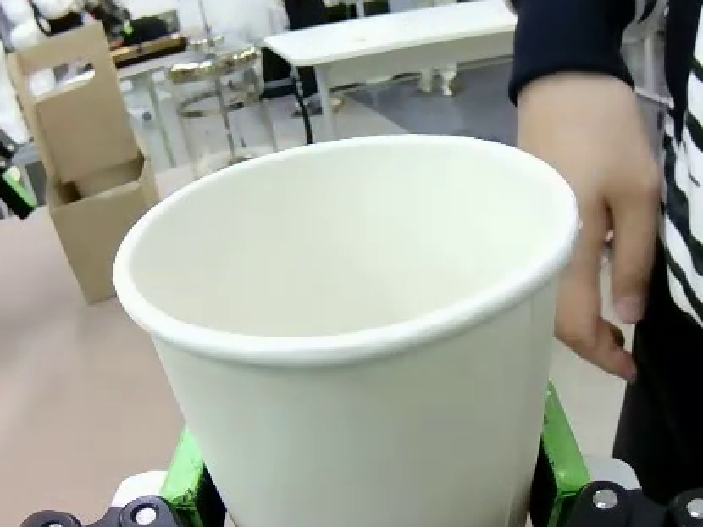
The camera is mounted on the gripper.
(1) How much farther into the scene does the surface at column 464, row 36 lie than the surface at column 51, row 458?
[A] 2.0 feet [B] 7.0 feet [C] 3.7 feet
Solution: C
(2) Compute the depth of the surface at column 405, row 48 in camera coordinates.
[A] 3.0 feet [B] 4.8 feet
Solution: B
(3) Taking the surface at column 36, row 448 as the reference, how far behind it is the surface at column 24, row 368 in depth?
[A] 0.4 feet [B] 0.3 feet
Solution: B
(4) At what distance from the camera does the surface at column 156, row 33 appear?
[A] 6.9 feet [B] 10.5 feet [C] 4.5 feet [D] 3.0 feet
Solution: A
(5) I want to know how far the surface at column 471, row 48 is from the camera.
[A] 5.0 feet [B] 7.9 feet
Solution: A
(6) I want to know how far the surface at column 464, row 36 is from the surface at column 51, row 458.
[A] 4.6 feet [B] 11.5 feet [C] 2.9 feet [D] 7.3 feet
Solution: A
